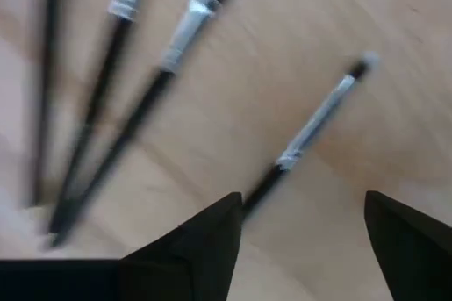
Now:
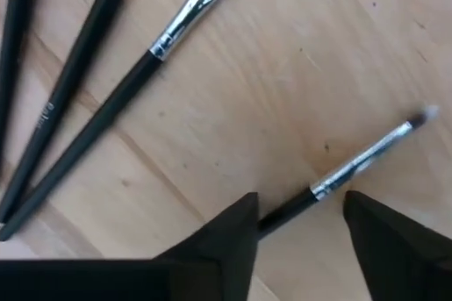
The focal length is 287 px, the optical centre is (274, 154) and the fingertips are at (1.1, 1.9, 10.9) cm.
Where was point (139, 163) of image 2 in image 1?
[161, 169]
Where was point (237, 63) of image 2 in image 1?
[241, 68]
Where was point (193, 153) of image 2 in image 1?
[207, 152]
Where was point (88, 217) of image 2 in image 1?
[124, 220]
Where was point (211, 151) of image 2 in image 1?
[225, 150]
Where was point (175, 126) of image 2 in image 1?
[190, 131]
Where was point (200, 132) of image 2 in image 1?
[210, 133]
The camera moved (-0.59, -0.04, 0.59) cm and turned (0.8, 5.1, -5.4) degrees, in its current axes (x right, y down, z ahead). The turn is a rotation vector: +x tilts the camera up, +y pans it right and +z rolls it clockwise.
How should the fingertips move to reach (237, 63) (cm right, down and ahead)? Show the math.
Same point in image 1: (241, 68)
Lens distortion: small
Without the rotation = (241, 68) rotated by (-0.8, -5.1, 5.4) degrees = (223, 67)
Parallax in x = 223 - 237 = -14 px
Pixels from centre = 223 - 274 = -51 px
Depth = (focal length * move right - pixels from centre * move ahead) / parallax = (287 * (-0.59) - (-51) * 0.59) / (-14) = (-169.33 - (-30.09)) / (-14) = -139.24 / (-14) = 9.9 cm
Right of the camera = (x - centre x) * depth / focal length = (237 - 274) * 9.9 / 287 = -1.3 cm
Down from the camera = (y - centre y) * depth / focal length = (63 - 154) * 9.9 / 287 = -3.1 cm
From the fingertips = (right, down, depth) - fingertips = (-1.3, -3.1, 9.9) - (1.1, 1.9, 10.9) = (-2.4, -5.0, -1.0) cm
Is that point where the fingertips would close? no
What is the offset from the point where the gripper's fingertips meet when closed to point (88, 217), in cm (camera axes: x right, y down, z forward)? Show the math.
Same point in image 1: (124, 220)
Lens distortion: small
Without the rotation = (124, 220) rotated by (-0.8, -5.1, 5.4) degrees = (83, 211)
Parallax in y = 211 - 217 = -6 px, too small to triangulate
Depth: about 11.3 cm
Right of the camera = (x - centre x) * depth / focal length = (88 - 274) * 11.3 / 287 = -7.3 cm
Down from the camera = (y - centre y) * depth / focal length = (217 - 154) * 11.3 / 287 = 2.5 cm
From the fingertips = (right, down, depth) - fingertips = (-7.3, 2.5, 11.3) - (1.1, 1.9, 10.9) = (-8.4, 0.6, 0.4) cm
Is that point where the fingertips would close? no
